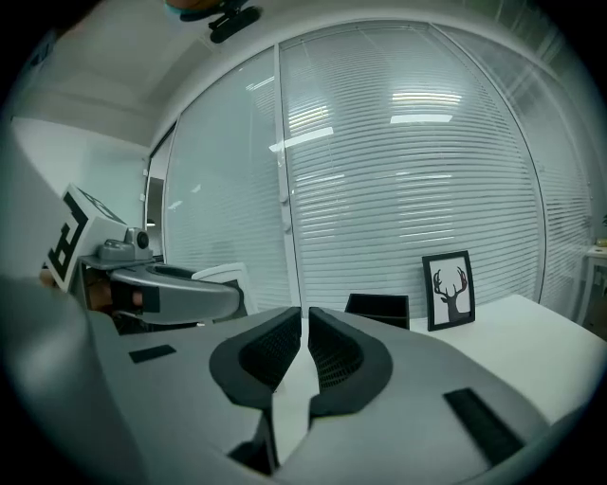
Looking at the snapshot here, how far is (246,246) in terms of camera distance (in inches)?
22.24

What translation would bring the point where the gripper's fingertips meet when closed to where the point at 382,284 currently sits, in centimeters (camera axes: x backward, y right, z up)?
(-29.5, 24.7, -8.6)

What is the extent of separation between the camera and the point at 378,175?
0.393 meters

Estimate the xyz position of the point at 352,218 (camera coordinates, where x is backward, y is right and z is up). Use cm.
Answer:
(-42.9, 14.6, 6.7)

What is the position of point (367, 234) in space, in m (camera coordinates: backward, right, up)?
(-0.415, 0.190, 0.017)

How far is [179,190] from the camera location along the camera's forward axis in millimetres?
776

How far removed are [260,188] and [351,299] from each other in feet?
1.636

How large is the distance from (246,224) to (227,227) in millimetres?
120

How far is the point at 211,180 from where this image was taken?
2.097 feet

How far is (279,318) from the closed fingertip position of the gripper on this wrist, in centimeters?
2.5

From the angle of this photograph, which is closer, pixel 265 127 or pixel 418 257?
pixel 418 257

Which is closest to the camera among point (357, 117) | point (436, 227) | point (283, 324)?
point (283, 324)

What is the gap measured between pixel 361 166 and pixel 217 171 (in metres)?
0.671

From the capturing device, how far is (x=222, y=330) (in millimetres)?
63

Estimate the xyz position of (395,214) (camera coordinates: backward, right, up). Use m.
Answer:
(-0.383, 0.268, 0.076)

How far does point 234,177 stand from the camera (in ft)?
1.903

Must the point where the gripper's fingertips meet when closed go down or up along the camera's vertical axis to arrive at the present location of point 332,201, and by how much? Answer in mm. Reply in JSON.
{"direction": "up", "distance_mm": 178}

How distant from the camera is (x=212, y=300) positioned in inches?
3.57

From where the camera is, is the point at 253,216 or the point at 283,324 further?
the point at 253,216

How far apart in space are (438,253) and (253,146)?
0.798 metres

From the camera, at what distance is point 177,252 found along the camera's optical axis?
31.37 inches

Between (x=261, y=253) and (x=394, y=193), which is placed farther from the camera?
(x=261, y=253)

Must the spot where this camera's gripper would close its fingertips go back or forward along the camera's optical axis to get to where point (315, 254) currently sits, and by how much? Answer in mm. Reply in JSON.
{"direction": "forward", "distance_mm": 366}

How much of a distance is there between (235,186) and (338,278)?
1.868 ft

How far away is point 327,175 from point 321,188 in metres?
0.050

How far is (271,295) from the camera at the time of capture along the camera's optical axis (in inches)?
20.87

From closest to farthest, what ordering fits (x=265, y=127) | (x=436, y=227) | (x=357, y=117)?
(x=436, y=227)
(x=357, y=117)
(x=265, y=127)
